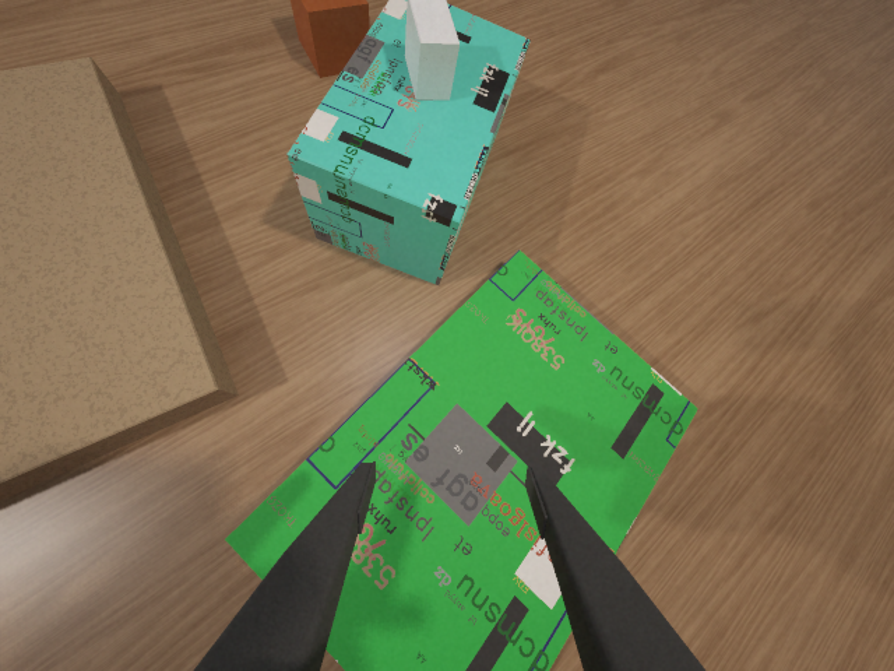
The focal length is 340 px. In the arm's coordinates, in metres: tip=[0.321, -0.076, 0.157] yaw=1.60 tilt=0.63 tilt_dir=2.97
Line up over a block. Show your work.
Block: at (430, 49)
Spot straight below the gripper: (425, 459)
Gap right in the picture ≈ -0.016 m
Gap up in the picture ≈ 0.199 m
Picture right, in the arm's axes = (cos(yaw), sin(yaw)) = (cos(1.60), sin(1.60)) = (-0.029, 1.000)
Picture up, in the arm's axes = (-sin(yaw), cos(yaw)) = (-1.000, -0.029)
Move = gap right · picture right + gap up · picture up = -0.016 · (-0.029, 1.000) + 0.199 · (-1.000, -0.029) = (-0.199, -0.022) m
Target = tip + move = (0.321, -0.076) + (-0.199, -0.022) = (0.122, -0.098) m
Distance to move = √((-0.199)² + (-0.022)²) = 0.200 m
Lined up before the move (within 0.02 m)? 0.200 ≥ 0.02, so no
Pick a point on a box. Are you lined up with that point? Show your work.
Box: at (402, 147)
Spot straight below the gripper: (425, 459)
Gap right in the picture ≈ -0.026 m
Gap up in the picture ≈ 0.163 m
Picture right, in the arm's axes = (cos(yaw), sin(yaw)) = (cos(1.60), sin(1.60)) = (-0.029, 1.000)
Picture up, in the arm's axes = (-sin(yaw), cos(yaw)) = (-1.000, -0.029)
Move = gap right · picture right + gap up · picture up = -0.026 · (-0.029, 1.000) + 0.163 · (-1.000, -0.029) = (-0.162, -0.031) m
Target = tip + move = (0.321, -0.076) + (-0.162, -0.031) = (0.159, -0.107) m
Distance to move = √((-0.162)² + (-0.031)²) = 0.165 m
Lined up (within 0.02 m)? 0.165 ≥ 0.02, so no
